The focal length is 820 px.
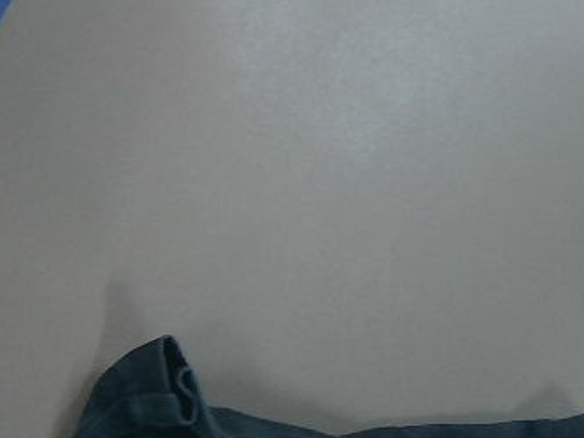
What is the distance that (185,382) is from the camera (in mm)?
265

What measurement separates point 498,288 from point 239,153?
0.411 feet

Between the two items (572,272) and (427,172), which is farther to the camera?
(572,272)

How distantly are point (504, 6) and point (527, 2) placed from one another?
14mm

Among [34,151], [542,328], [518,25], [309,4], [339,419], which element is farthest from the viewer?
[518,25]

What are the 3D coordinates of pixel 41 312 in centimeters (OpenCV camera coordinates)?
(-7.8, 2.9, 25.3)

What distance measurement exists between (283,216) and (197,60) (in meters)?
0.065

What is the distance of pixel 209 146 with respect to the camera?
0.289 meters

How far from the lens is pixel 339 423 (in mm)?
296

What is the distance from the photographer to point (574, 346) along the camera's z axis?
0.354 metres

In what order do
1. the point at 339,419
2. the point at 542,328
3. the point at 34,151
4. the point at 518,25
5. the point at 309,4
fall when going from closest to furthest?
the point at 34,151 < the point at 339,419 < the point at 309,4 < the point at 542,328 < the point at 518,25

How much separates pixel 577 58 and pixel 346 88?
0.434ft

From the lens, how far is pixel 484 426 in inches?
12.62

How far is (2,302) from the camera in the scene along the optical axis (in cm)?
24.8

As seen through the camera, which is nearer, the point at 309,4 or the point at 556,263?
the point at 309,4

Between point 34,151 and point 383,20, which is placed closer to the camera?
point 34,151

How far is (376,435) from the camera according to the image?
298 mm

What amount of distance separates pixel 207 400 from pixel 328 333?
53mm

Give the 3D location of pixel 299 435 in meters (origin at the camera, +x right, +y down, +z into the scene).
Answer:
(0.002, 0.074, 0.281)

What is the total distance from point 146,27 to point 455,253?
15.0 cm

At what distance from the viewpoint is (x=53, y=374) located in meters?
0.252

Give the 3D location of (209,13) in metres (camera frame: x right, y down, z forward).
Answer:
(-0.030, -0.076, 0.298)

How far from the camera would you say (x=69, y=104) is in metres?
0.268
